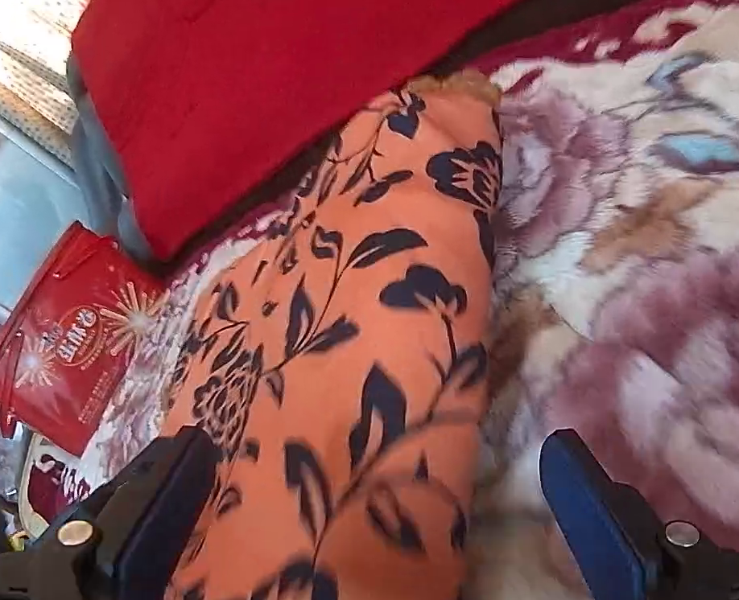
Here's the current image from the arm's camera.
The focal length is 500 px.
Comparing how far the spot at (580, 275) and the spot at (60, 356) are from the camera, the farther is the spot at (60, 356).
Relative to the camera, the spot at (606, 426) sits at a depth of 6 inches.
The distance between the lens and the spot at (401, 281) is 7 inches.
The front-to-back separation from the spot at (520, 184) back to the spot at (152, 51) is 15 inches.
